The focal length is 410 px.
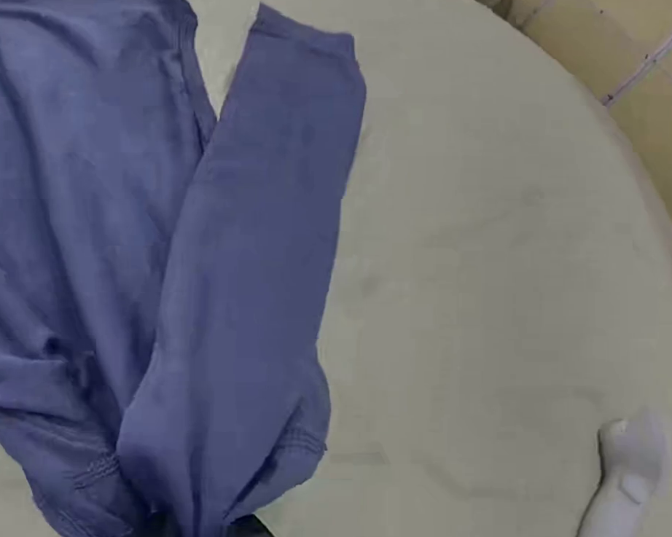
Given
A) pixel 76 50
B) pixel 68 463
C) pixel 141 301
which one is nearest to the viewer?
pixel 68 463

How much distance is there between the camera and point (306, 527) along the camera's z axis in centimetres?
13.7

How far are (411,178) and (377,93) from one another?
0.315 feet

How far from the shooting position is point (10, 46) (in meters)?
0.164

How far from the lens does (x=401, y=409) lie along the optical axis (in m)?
0.184

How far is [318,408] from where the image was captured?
16.0 cm

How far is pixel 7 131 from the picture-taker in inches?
5.59

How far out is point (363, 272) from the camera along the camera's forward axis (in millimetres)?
215

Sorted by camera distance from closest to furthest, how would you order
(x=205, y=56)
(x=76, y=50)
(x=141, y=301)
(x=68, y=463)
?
1. (x=68, y=463)
2. (x=141, y=301)
3. (x=76, y=50)
4. (x=205, y=56)

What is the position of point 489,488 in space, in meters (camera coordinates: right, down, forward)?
(0.085, 0.105, 0.186)

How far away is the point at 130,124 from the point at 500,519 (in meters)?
0.263

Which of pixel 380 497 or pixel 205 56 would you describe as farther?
pixel 205 56

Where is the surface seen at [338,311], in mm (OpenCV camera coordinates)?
(1, 20, 192)

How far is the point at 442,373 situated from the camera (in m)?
0.206

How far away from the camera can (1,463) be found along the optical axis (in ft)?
0.329

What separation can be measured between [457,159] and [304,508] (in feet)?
0.918

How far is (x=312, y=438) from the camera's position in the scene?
0.154 m

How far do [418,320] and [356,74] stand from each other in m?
0.186

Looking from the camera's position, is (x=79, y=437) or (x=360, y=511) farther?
(x=360, y=511)

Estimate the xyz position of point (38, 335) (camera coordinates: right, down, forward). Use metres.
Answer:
(-0.094, 0.019, 0.106)

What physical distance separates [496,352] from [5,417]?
242 mm

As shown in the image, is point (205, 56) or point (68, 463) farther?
point (205, 56)

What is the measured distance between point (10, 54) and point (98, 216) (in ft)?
0.440
